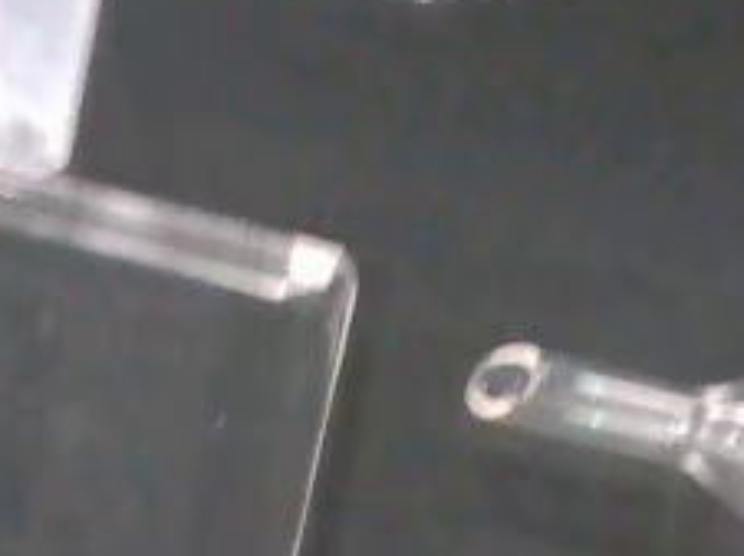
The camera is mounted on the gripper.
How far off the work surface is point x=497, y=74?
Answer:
Its height is 0.0 in.
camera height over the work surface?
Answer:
It's 11.3 in up.
